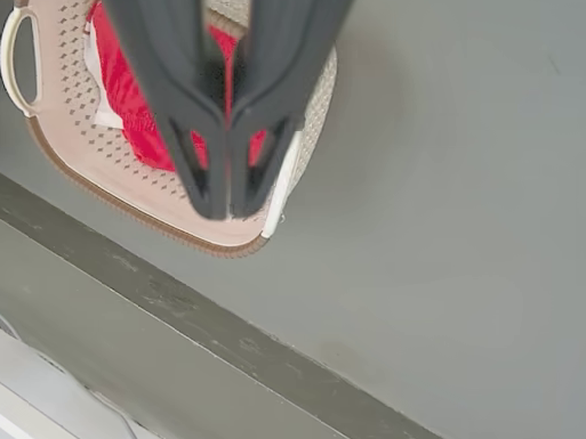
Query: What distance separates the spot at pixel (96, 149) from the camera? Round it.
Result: around 23 in
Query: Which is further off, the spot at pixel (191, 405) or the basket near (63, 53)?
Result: the spot at pixel (191, 405)
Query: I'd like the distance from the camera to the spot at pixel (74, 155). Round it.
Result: around 23 in
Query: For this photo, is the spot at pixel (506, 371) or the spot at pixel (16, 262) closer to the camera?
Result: the spot at pixel (506, 371)
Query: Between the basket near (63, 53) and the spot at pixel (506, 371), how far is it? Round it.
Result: around 23 in
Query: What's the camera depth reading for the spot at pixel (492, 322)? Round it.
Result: around 24 in
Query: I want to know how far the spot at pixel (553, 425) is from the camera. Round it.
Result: around 26 in
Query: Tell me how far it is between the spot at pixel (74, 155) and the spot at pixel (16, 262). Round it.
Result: around 15 in
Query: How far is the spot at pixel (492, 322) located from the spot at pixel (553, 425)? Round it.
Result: around 6 in
